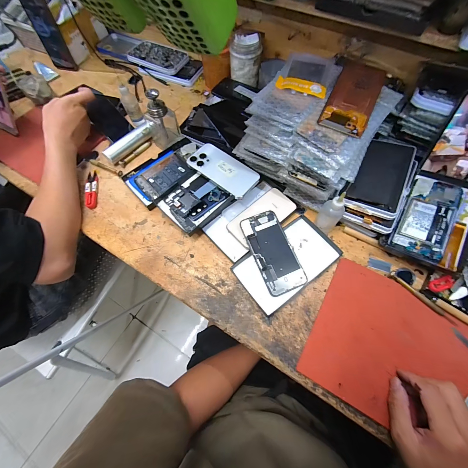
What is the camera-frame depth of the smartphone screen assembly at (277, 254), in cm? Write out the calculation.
Edges: (255, 215), (290, 290)
Real size across the view ≈ 14.8 cm
Apparent size = √((290 - 255)² + (290 - 215)²) = 83 px
Focal length ≈ 220 px
Depth = focal length × real size / apparent size = 220 × 14.8 / 83 = 39.2 cm
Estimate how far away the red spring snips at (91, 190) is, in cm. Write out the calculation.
Edges: (91, 172), (91, 209)
Real size across the view ≈ 8.0 cm
Apparent size = 209 - 172 = 37 px
Depth = focal length × real size / apparent size = 220 × 8.0 / 37 = 47.6 cm
